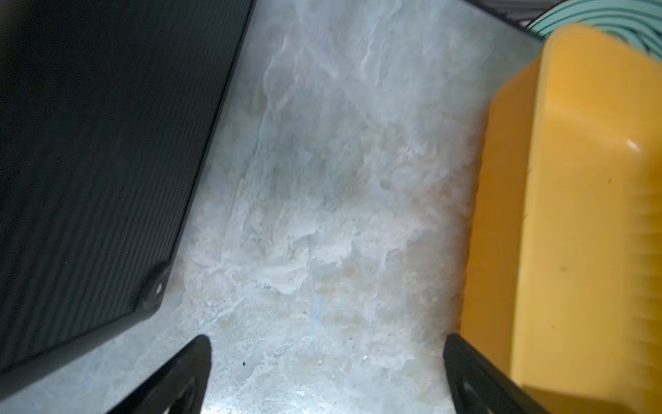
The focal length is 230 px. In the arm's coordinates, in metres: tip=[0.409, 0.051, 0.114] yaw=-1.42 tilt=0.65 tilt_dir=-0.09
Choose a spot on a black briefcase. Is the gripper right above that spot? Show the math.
Black briefcase: pixel (100, 162)
Where the gripper would land: (305, 295)
Gap right in the image ≈ -0.089 m
Gap up in the image ≈ 0.067 m
Image right, in the arm's axes = (cos(yaw), sin(yaw)) = (cos(-1.42), sin(-1.42)) = (0.150, -0.989)
Image up, in the arm's axes = (-sin(yaw), cos(yaw)) = (0.989, 0.150)
Move = gap right × image right + gap up × image up = -0.089 × (0.150, -0.989) + 0.067 × (0.989, 0.150) = (0.053, 0.098) m
Target = tip + move = (0.409, 0.051) + (0.053, 0.098) = (0.462, 0.149) m
Distance to move = √(0.053² + 0.098²) = 0.111 m
Lined up (within 0.02 m)? 0.111 ≥ 0.02, so no
